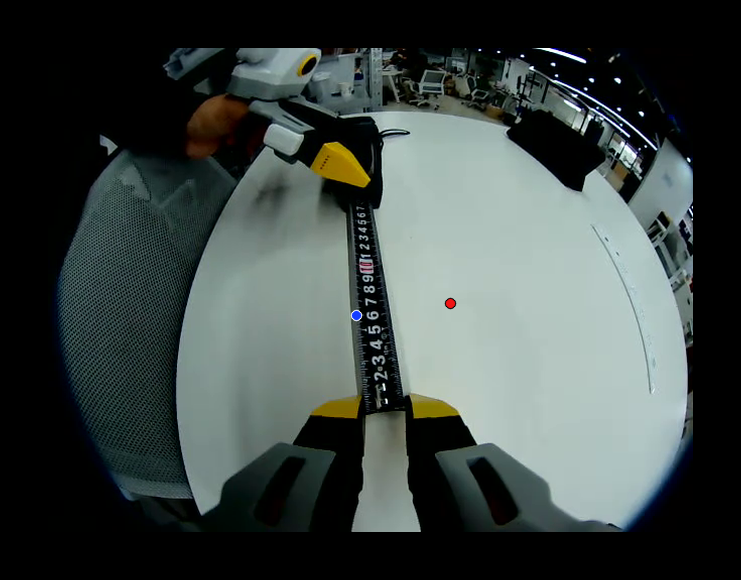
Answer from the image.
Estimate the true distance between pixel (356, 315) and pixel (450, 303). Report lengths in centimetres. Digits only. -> 7.0
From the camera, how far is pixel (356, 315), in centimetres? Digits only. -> 14.0
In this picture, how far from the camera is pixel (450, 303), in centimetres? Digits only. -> 15.4
